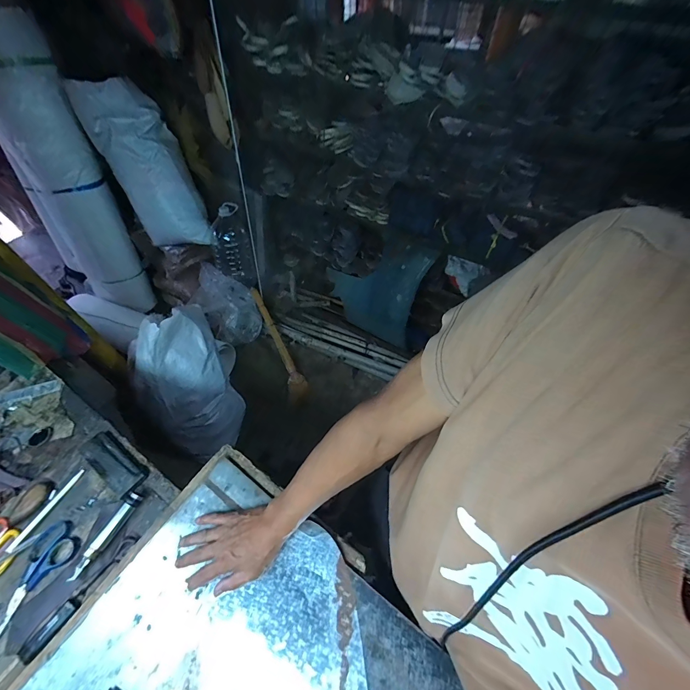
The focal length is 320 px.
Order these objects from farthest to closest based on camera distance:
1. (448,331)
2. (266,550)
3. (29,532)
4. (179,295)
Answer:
(179,295) > (29,532) > (266,550) > (448,331)

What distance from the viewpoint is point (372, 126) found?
1.104 m

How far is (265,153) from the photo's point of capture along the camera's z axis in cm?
130.2

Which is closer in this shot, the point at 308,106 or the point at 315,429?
the point at 308,106

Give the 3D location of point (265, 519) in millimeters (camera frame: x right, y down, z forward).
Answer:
(-119, 262, 489)

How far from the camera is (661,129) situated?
820 millimetres

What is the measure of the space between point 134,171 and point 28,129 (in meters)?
0.377

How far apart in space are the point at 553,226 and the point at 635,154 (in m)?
0.254

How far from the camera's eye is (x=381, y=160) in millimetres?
1180

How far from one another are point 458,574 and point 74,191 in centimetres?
204.3

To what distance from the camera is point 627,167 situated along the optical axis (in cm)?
91.9

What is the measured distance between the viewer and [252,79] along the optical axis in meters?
1.161

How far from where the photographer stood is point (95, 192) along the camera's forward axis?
1.583m

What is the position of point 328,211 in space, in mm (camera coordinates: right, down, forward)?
(-73, -586, 1424)

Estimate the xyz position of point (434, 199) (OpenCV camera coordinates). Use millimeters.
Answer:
(327, -534, 1191)

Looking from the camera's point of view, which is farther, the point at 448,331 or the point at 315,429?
the point at 315,429

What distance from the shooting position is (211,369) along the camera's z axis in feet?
4.212

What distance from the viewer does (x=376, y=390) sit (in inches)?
67.43

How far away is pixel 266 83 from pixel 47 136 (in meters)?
1.014

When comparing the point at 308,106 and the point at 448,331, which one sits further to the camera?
the point at 308,106

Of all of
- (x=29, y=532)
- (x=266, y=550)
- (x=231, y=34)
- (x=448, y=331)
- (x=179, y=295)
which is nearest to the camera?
(x=448, y=331)

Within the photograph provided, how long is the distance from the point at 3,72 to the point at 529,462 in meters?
2.041

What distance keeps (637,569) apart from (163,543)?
1.980 feet
